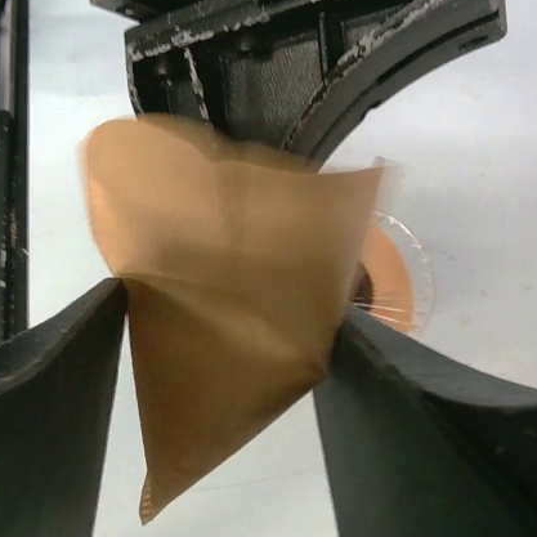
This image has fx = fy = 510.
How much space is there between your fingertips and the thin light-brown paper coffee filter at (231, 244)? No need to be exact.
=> Around 4 cm
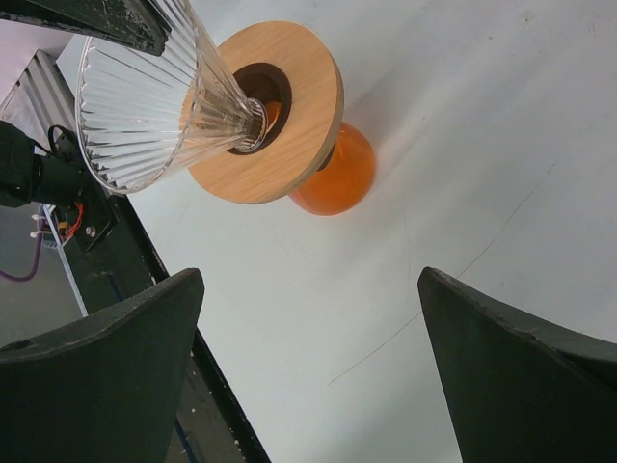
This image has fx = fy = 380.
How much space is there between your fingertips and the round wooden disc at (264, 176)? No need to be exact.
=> Around 10 cm
